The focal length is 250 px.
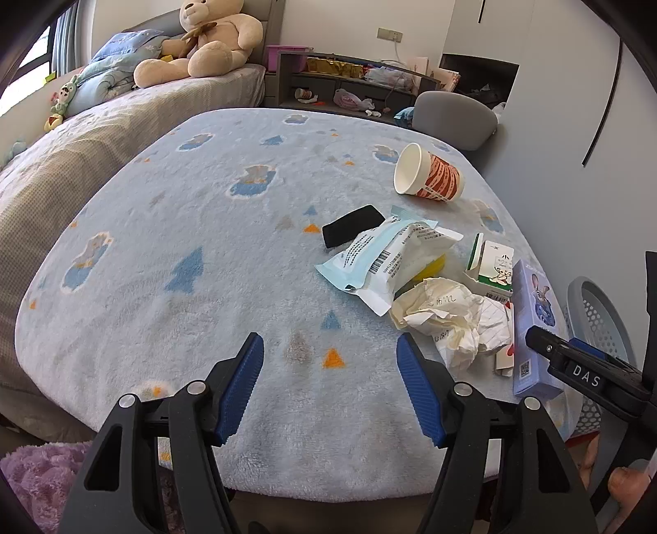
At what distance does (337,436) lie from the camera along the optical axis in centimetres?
13.1

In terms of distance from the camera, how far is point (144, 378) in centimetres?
12.8

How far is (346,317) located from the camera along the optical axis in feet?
0.608

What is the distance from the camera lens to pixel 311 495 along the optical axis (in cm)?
10.5

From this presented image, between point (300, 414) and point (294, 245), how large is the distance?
0.467 ft

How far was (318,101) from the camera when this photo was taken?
113.9 cm

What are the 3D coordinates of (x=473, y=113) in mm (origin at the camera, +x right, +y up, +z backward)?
(524, 609, -665)

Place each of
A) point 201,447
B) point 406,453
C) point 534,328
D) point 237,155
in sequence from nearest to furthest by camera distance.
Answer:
point 201,447, point 406,453, point 534,328, point 237,155

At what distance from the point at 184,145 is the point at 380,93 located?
1344 millimetres

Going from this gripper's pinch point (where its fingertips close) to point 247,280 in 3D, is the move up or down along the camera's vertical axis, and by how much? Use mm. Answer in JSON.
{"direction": "up", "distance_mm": 35}

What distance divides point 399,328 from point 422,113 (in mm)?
924

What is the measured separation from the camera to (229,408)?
0.230 ft

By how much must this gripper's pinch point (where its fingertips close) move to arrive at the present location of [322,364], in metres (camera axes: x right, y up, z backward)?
(-0.005, -0.020, -0.030)

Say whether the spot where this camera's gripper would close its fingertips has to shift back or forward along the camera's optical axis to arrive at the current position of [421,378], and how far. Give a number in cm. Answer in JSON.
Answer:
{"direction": "back", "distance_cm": 4.7}

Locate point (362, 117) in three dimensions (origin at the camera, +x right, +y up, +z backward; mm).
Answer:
(159, 803, -1055)

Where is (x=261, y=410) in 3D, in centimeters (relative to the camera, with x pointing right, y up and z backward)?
(-4.1, -7.8, -13.4)

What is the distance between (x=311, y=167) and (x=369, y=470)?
0.342m

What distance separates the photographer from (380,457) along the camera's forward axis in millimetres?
124

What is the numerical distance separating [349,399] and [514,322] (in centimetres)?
17.4

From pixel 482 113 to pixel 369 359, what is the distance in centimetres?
98.5

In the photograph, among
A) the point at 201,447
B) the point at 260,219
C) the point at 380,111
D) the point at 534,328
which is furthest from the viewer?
the point at 380,111

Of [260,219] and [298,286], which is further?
[260,219]

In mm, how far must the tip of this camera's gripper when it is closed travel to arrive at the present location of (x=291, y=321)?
53

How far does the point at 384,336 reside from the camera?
0.588 ft

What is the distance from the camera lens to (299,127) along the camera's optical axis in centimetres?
43.1

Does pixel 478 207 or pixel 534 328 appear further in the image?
pixel 478 207

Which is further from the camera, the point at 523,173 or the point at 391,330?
the point at 523,173
